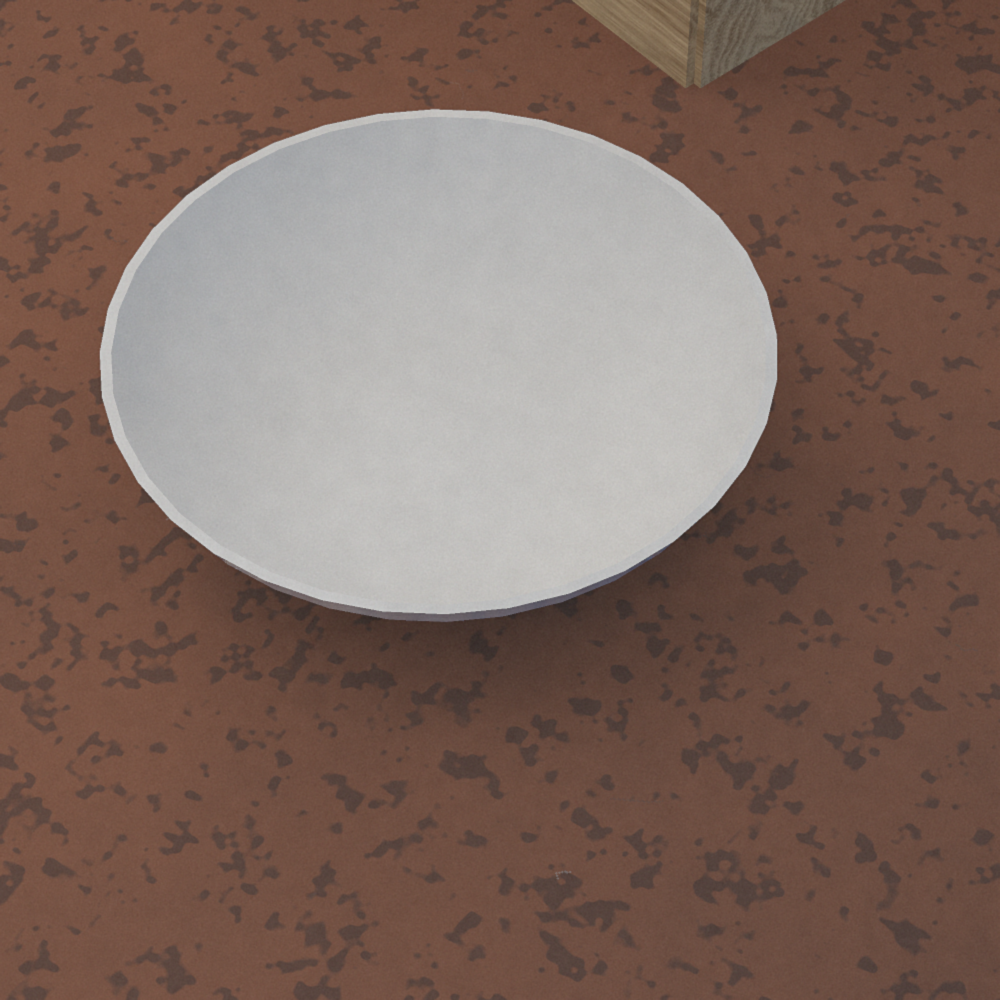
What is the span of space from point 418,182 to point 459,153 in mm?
15

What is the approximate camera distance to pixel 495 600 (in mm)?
758

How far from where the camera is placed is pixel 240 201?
2.812ft

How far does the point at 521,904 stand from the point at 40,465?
0.639 ft

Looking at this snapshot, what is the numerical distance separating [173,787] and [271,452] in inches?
4.33

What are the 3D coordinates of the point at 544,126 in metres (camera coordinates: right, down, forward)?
(0.013, -0.107, 0.865)

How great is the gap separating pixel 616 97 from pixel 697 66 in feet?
0.087

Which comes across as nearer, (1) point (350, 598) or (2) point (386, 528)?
(1) point (350, 598)

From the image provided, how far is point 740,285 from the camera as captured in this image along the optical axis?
2.724 feet

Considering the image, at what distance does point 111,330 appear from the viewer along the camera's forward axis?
2.676ft

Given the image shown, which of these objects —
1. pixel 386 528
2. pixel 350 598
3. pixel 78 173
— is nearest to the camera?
pixel 350 598

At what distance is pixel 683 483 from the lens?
2.657ft

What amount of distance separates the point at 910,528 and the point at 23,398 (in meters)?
0.251

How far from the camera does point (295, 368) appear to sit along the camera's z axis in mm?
857

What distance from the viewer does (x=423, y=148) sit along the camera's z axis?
0.871 metres

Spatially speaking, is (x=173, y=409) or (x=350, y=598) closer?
(x=350, y=598)

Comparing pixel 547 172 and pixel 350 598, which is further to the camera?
pixel 547 172

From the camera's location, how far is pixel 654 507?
2.657 ft

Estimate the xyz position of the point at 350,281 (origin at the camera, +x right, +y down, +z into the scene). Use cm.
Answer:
(-4.3, -6.3, 87.1)

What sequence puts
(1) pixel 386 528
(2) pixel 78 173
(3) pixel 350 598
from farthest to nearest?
1. (2) pixel 78 173
2. (1) pixel 386 528
3. (3) pixel 350 598

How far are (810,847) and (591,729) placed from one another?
0.065m

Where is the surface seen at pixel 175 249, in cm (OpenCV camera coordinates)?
(-9.0, -7.0, 84.3)

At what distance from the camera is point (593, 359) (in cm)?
85.8
